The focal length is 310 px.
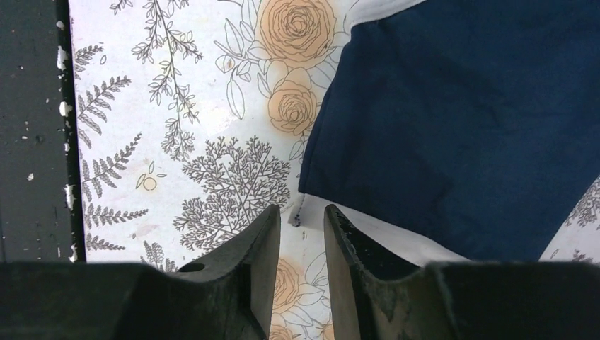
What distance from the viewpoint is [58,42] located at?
15.3 cm

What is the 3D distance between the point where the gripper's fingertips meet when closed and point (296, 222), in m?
0.031

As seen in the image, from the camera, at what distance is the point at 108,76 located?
158mm

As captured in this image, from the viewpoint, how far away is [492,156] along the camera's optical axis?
171mm

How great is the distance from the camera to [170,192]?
0.172 metres

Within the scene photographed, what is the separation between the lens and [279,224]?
0.471 ft

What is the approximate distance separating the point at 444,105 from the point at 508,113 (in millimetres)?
36

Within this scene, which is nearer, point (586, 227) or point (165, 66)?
point (165, 66)

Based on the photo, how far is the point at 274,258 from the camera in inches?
4.97

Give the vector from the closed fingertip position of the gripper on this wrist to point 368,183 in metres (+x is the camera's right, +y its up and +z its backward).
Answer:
(0.037, 0.013, -0.022)

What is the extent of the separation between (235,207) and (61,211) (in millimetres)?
98

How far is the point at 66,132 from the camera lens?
0.163m

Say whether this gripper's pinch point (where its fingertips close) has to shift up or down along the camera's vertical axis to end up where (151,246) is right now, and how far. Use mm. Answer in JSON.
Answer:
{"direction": "down", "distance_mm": 25}

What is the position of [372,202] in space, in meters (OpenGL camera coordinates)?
(0.039, -0.017, -0.173)

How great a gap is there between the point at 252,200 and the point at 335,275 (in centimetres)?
8.6

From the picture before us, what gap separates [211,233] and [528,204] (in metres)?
0.186

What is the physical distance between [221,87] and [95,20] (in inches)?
2.74

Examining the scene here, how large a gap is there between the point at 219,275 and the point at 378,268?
37 millimetres

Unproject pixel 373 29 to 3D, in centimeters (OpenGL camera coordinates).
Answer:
(3.6, 7.3, -15.4)

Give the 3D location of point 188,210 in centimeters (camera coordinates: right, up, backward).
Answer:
(-6.5, -2.1, -17.5)

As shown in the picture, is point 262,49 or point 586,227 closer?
point 262,49

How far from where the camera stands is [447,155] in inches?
6.67

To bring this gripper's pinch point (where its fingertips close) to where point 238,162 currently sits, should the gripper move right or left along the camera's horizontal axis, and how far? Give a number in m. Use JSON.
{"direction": "left", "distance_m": 0.035}

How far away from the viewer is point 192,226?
177mm
